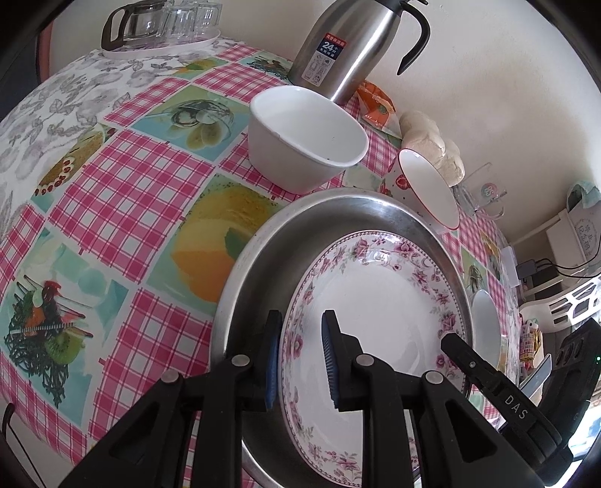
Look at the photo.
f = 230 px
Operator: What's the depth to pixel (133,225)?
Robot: approximately 14.2 centimetres
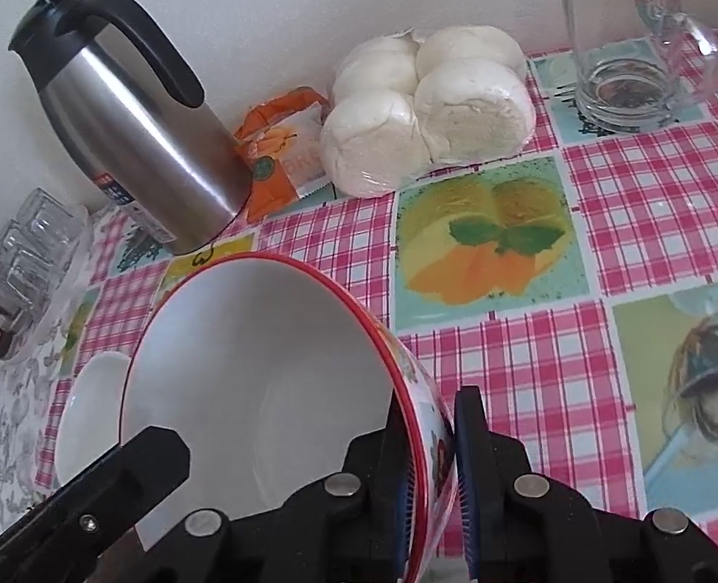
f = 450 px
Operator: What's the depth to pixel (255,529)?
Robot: approximately 7.4 centimetres
